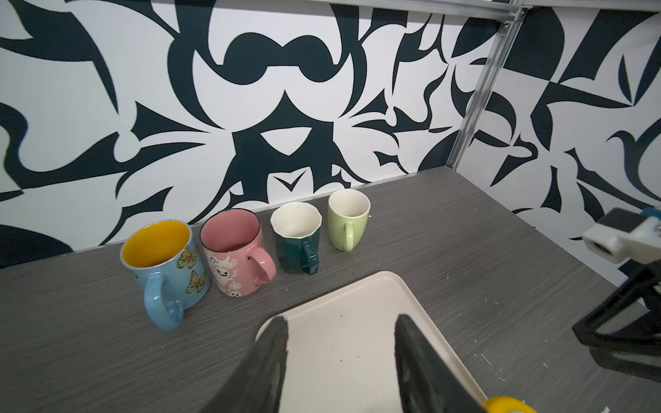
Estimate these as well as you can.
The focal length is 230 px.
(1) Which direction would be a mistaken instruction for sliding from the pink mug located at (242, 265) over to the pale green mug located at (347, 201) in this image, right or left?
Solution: Left
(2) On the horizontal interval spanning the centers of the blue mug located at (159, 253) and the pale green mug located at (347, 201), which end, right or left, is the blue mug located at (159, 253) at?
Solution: Left
